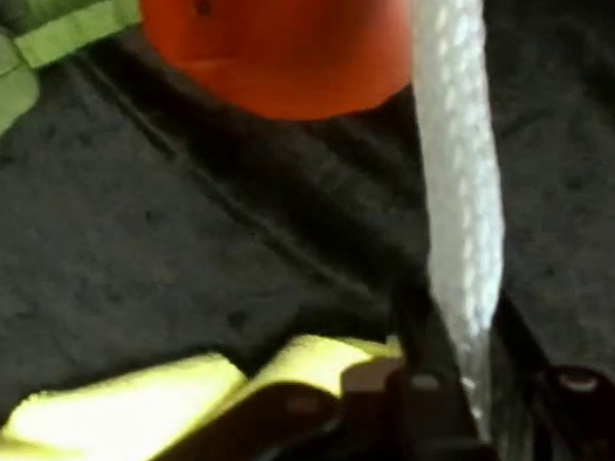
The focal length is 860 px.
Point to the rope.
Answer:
(457, 107)

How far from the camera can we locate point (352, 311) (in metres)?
0.29

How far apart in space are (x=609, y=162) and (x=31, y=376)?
20.3 centimetres

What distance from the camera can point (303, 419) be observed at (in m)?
0.12

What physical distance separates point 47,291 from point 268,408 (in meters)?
0.17

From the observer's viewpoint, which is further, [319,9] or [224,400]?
[224,400]

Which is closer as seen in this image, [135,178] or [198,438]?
[198,438]

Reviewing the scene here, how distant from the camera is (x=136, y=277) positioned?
27.7 centimetres

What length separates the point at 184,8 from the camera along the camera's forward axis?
0.17m

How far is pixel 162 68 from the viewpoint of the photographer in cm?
24.4

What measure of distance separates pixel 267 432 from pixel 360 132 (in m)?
0.16

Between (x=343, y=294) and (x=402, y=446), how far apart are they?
179 mm

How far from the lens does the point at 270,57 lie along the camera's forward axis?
0.572 ft

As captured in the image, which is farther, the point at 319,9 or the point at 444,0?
the point at 319,9

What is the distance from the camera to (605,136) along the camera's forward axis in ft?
0.89

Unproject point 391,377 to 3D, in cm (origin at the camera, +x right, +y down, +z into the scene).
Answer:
(1.3, 2.2, 13.1)

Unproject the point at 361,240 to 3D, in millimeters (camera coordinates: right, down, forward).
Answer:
(17, 3, 278)

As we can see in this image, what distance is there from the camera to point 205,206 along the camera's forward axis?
26.7 centimetres
